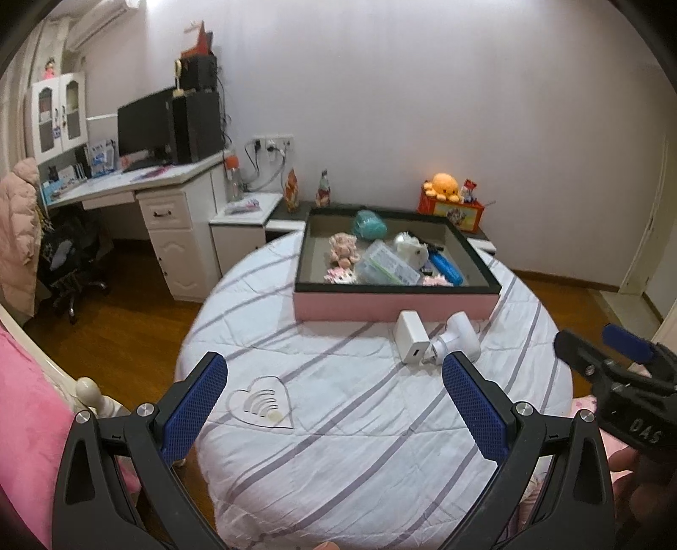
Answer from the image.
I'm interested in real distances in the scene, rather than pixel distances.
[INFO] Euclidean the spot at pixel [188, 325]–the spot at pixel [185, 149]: 0.90 m
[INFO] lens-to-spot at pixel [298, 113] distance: 1.19 m
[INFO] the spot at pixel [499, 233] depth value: 1.48 m
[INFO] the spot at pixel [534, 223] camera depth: 1.39 m
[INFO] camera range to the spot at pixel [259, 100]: 1.15 m
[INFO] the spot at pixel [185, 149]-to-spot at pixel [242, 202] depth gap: 0.34 m
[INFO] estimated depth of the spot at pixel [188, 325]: 1.21 m
